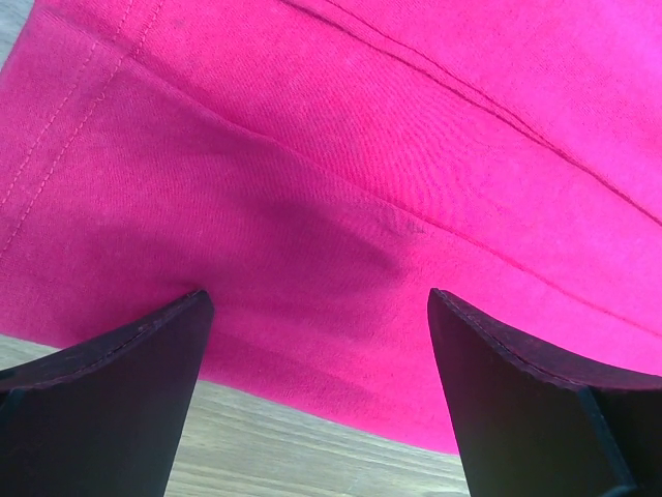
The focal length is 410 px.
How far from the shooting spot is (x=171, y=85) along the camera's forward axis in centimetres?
12.3

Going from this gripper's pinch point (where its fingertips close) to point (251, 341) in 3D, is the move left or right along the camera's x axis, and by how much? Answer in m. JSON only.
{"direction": "left", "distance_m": 0.027}

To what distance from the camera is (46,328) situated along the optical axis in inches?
5.43

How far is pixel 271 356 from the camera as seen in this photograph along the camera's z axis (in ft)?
0.546

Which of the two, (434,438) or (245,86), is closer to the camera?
(245,86)

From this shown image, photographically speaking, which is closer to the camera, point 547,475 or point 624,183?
point 547,475

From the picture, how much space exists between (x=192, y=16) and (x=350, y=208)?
79 millimetres

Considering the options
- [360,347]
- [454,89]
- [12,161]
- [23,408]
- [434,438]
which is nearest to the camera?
[23,408]

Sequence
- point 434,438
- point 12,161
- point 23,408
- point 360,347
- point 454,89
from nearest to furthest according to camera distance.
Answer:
1. point 23,408
2. point 12,161
3. point 454,89
4. point 360,347
5. point 434,438

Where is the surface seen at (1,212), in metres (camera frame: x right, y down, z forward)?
(-0.102, -0.013, 0.123)

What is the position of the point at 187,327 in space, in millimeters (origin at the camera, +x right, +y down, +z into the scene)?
(-47, 24, 131)

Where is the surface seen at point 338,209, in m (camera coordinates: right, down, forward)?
(0.002, -0.016, 0.150)

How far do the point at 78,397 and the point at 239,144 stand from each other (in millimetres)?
88

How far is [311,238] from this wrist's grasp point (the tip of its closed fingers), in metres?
0.022

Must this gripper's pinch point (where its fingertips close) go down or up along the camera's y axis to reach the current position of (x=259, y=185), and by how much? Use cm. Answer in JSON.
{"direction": "up", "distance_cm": 4.0}

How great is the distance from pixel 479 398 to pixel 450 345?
2.6 cm

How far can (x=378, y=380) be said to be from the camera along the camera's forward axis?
0.605ft

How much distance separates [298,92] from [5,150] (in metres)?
0.089

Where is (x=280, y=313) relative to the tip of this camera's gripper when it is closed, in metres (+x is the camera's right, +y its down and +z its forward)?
(-0.015, 0.007, 0.010)

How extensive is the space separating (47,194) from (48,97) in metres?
0.029

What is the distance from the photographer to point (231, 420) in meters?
0.177

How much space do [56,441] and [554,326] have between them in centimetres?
20.8

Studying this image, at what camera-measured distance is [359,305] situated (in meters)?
0.167

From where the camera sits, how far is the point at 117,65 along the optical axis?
11.8 centimetres

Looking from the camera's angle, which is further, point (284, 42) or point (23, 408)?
point (284, 42)

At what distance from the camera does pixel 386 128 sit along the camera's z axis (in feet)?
0.478

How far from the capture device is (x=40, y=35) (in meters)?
0.111
